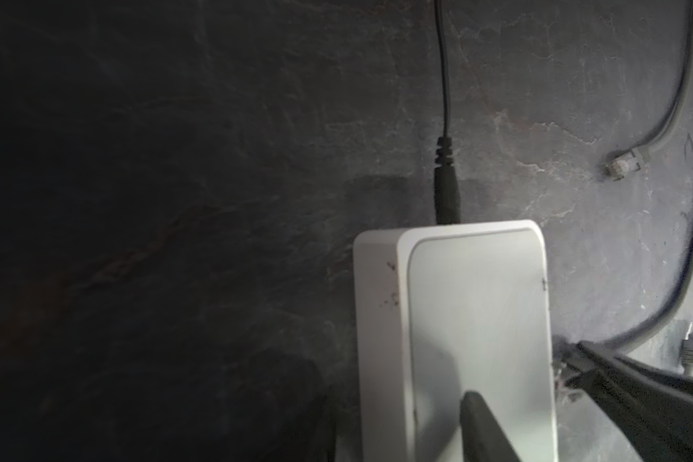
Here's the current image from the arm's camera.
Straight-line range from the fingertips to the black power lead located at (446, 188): 0.065 m.
